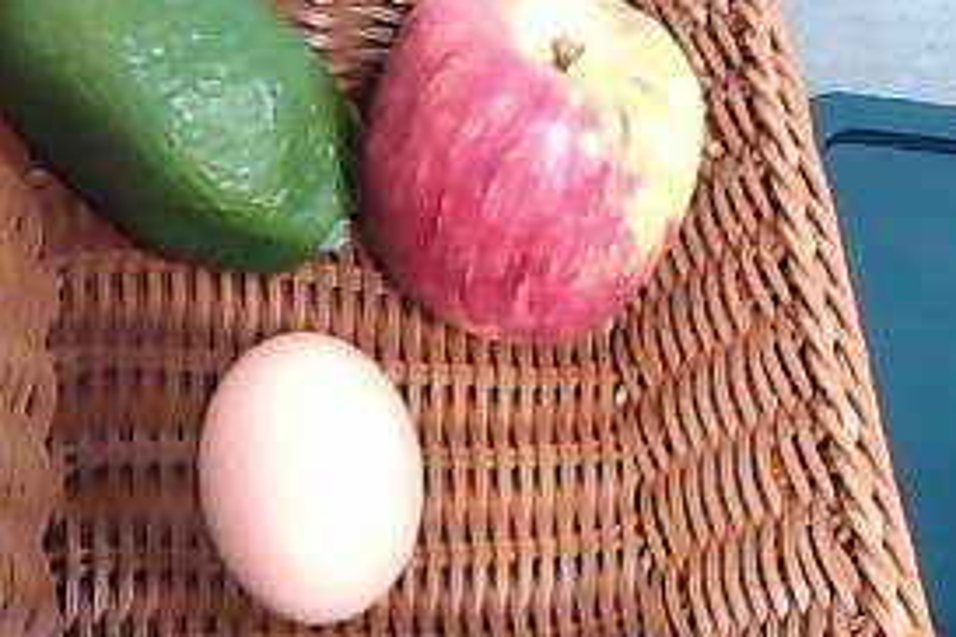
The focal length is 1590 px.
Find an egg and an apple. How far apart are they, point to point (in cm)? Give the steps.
Egg: pixel (313, 463), depth ≈ 30.1 cm
Apple: pixel (537, 113), depth ≈ 31.1 cm
Difference across the image ≈ 8.1 cm
Depth difference = 31.1 − 30.1 = 1.0 cm
Total distance = √(difference across the image² + depth difference²) = √(8.1² + 1.0²) = 8.2 cm
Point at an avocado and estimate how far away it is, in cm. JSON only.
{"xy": [141, 64], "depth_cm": 30.7}
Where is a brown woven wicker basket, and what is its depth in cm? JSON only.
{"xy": [670, 484], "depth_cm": 36.2}
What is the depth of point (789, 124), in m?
0.359
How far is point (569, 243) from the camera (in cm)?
32.3
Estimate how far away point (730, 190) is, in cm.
36.7
